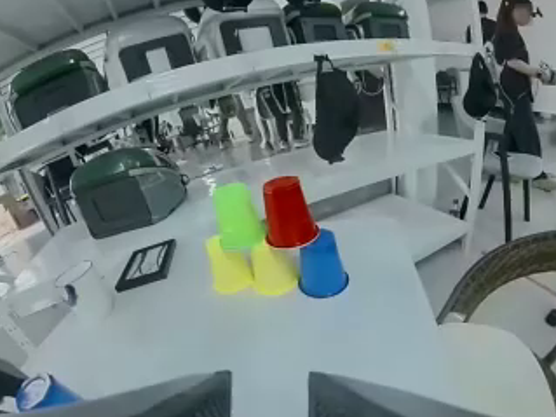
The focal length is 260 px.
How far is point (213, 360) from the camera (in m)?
0.302
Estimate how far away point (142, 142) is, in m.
1.070
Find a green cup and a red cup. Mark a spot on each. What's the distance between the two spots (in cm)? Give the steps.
Green cup: pixel (236, 213), depth ~ 34.5 cm
Red cup: pixel (288, 210), depth ~ 31.7 cm
Offset across the image ~ 6.8 cm
Depth offset = 34.5 - 31.7 = 2.8 cm
Total distance = sqrt(offset across the image**2 + depth offset**2) = sqrt(6.8**2 + 2.8**2) = 7.4 cm
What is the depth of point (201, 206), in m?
0.834
